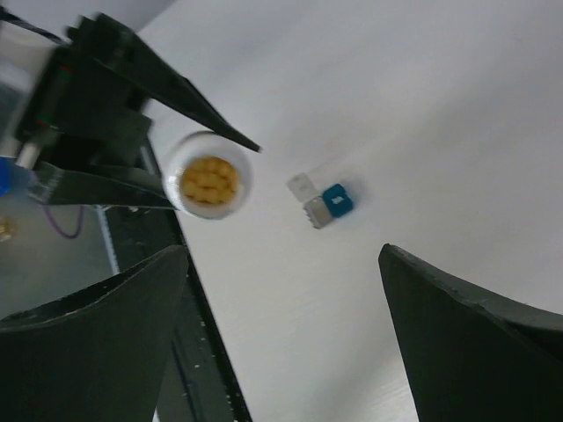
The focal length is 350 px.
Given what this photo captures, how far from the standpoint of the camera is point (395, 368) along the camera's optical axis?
0.395 meters

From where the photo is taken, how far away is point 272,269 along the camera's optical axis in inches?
18.71

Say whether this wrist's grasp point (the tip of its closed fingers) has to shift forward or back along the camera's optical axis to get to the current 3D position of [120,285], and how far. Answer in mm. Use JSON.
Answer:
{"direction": "back", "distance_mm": 53}

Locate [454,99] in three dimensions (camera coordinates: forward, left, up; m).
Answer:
(0.431, -0.213, 0.143)

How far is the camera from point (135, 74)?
17.7 centimetres

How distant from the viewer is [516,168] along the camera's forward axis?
391mm

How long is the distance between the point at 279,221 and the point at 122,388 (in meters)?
0.396

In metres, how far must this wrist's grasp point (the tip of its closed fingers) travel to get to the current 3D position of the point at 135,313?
0.067

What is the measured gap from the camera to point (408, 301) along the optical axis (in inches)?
4.66

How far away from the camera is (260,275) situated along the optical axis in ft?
1.574

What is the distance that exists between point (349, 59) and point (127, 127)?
1.229 ft

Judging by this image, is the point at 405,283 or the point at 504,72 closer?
the point at 405,283

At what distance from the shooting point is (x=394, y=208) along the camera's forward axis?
16.99 inches

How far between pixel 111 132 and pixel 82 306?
0.157m

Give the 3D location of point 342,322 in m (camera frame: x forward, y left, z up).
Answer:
(0.427, -0.071, -0.136)

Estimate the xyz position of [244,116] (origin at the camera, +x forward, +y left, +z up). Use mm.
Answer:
(544, 64, 153)

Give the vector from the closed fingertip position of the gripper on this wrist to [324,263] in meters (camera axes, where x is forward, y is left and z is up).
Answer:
(0.301, -0.052, -0.049)

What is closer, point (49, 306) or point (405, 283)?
point (49, 306)

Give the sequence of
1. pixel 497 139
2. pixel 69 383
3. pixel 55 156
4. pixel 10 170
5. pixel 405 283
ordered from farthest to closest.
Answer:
pixel 10 170 > pixel 497 139 > pixel 55 156 > pixel 405 283 > pixel 69 383

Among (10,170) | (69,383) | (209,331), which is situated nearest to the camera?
(69,383)

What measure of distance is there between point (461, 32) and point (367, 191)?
24.2 centimetres

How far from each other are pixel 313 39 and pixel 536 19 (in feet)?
0.938

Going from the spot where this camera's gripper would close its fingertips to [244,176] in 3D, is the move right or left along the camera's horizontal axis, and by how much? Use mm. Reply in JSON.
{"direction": "left", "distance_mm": 21}

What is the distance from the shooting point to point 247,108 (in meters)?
0.545

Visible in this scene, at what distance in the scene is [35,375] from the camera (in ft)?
0.200

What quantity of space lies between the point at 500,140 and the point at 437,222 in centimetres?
12.2

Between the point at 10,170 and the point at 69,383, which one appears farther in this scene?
the point at 10,170
